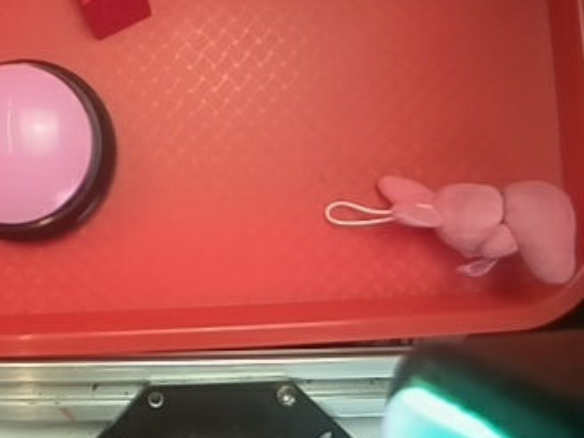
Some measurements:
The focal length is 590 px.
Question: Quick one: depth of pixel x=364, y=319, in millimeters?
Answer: Pixel x=364, y=319 has a depth from the camera of 289 mm.

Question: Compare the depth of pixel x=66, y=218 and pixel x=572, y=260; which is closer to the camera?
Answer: Between pixel x=66, y=218 and pixel x=572, y=260, the one more in the foreground is pixel x=66, y=218.

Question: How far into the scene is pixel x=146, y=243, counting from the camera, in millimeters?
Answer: Measured from the camera, pixel x=146, y=243 is 277 mm away.

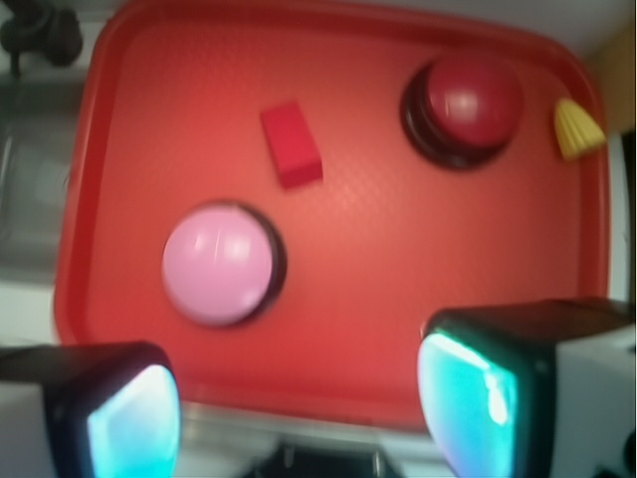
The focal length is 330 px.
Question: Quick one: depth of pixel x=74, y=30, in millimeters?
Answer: Pixel x=74, y=30 has a depth from the camera of 244 mm.

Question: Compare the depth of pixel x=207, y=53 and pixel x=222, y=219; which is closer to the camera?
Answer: Between pixel x=207, y=53 and pixel x=222, y=219, the one more in the foreground is pixel x=222, y=219.

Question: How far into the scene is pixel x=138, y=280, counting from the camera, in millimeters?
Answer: Measured from the camera, pixel x=138, y=280 is 234 mm away.

